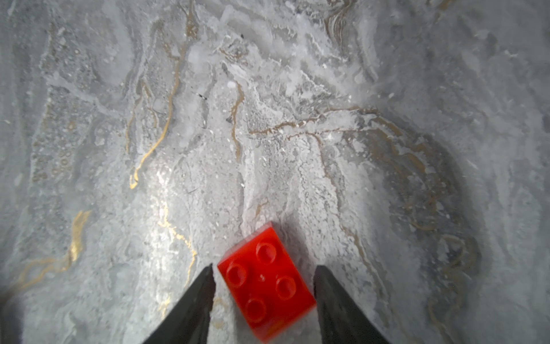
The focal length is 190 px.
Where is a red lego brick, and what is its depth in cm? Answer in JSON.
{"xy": [273, 297], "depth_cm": 8.5}
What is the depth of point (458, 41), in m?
0.122
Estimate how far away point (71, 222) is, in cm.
11.1
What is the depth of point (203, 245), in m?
0.110
